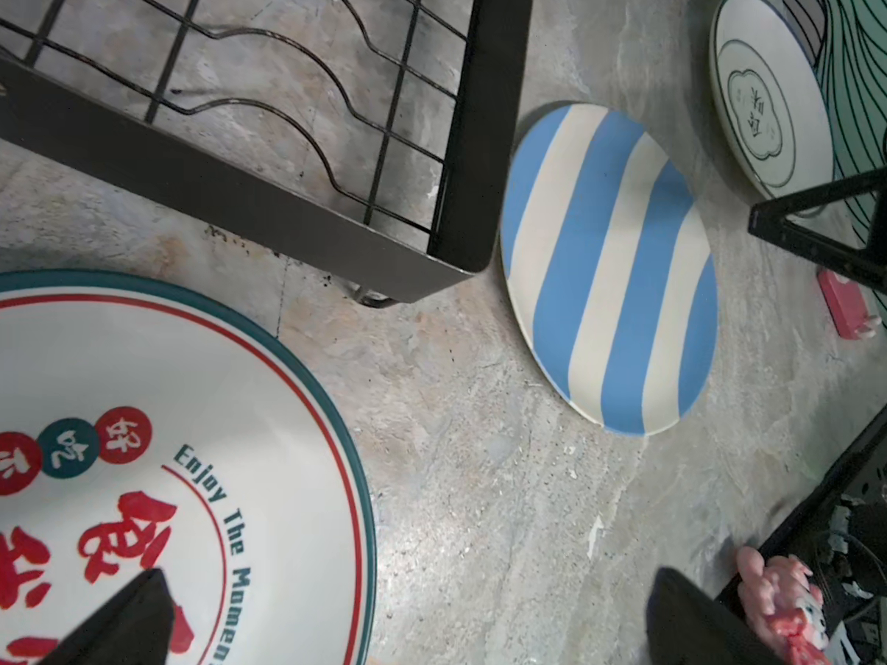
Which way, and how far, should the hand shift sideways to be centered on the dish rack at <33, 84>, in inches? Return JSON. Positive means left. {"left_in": 3.6}
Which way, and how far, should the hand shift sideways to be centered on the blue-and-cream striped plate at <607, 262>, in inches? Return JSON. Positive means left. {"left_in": -5.3}
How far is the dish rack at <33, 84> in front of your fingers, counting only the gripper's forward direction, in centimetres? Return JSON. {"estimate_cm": 7.2}
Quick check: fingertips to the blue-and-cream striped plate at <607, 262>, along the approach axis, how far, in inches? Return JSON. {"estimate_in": 9.5}
